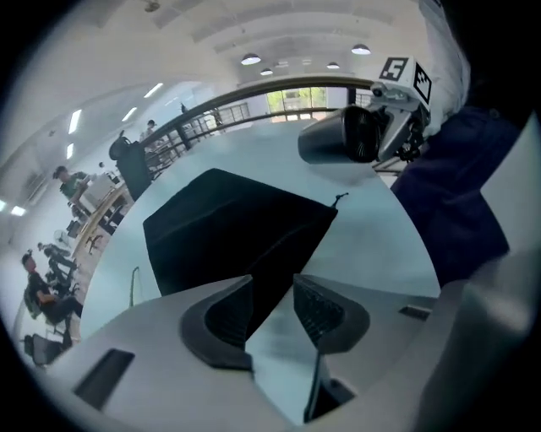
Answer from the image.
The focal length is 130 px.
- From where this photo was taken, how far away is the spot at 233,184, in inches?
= 10
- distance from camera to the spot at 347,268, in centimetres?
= 12
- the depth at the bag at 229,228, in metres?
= 0.18
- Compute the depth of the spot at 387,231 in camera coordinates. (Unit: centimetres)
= 14
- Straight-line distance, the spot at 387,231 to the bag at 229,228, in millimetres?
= 223
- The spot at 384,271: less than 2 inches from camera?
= no
